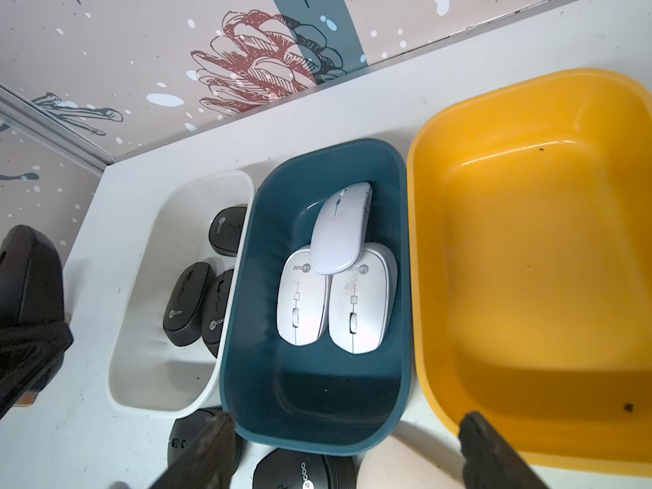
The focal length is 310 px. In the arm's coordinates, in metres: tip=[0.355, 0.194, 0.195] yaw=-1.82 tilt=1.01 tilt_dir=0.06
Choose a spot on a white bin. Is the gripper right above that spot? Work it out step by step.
White bin: at (145, 351)
Going straight down, the gripper lands at: (449, 425)
Gap right in the picture ≈ -0.335 m
Gap up in the picture ≈ 0.066 m
Picture right, in the arm's axes = (cos(yaw), sin(yaw)) = (cos(-1.82), sin(-1.82)) = (-0.247, -0.969)
Picture up, in the arm's axes = (-sin(yaw), cos(yaw)) = (0.969, -0.247)
Move = gap right × picture right + gap up × picture up = -0.335 × (-0.247, -0.969) + 0.066 × (0.969, -0.247) = (0.147, 0.308) m
Goal = tip + move = (0.355, 0.194) + (0.147, 0.308) = (0.502, 0.502) m
Length of the move = √(0.147² + 0.308²) = 0.341 m
Lined up (within 0.02 m)? 0.341 ≥ 0.02, so no
